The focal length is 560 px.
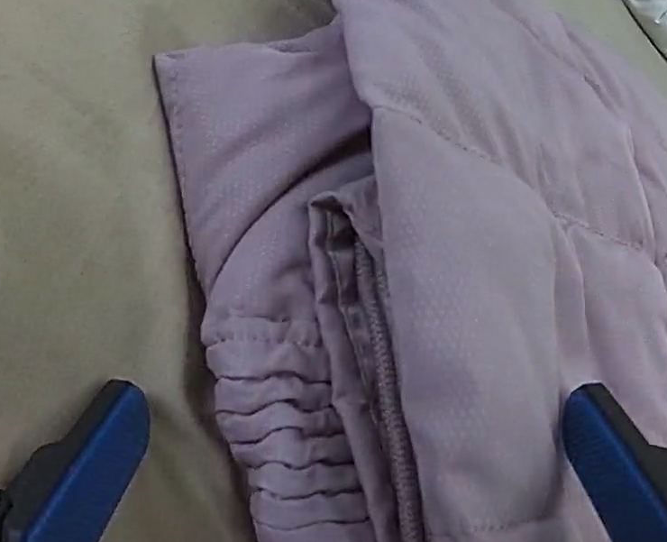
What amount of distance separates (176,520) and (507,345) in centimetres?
7.7

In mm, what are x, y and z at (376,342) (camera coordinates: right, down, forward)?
(8, 13, 103)

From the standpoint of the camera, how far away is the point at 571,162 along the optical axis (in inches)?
5.90

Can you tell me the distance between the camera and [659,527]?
0.067 metres

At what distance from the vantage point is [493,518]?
90 mm

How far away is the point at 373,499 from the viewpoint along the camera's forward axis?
101 mm

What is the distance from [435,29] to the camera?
13.2 cm

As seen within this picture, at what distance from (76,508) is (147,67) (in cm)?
10.4

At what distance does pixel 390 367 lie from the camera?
100mm

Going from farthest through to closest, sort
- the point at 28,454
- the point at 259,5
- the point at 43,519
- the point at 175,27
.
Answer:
the point at 259,5, the point at 175,27, the point at 28,454, the point at 43,519

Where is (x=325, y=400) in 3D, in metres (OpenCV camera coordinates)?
(-0.002, 0.026, 0.110)

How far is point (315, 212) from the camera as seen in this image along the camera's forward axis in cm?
11.6

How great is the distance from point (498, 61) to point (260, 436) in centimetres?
11.6

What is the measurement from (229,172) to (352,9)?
0.052m

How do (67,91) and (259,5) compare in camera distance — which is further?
(259,5)

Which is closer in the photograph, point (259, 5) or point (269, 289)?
point (269, 289)

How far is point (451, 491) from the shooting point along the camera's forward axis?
0.290 feet

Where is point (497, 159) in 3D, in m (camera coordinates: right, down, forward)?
(0.039, -0.026, 0.125)

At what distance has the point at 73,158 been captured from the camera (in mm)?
109

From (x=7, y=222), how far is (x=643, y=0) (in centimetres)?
100.1

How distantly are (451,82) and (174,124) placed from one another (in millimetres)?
67

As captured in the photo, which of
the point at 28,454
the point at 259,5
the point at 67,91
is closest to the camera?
the point at 28,454

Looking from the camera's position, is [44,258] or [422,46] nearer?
[44,258]
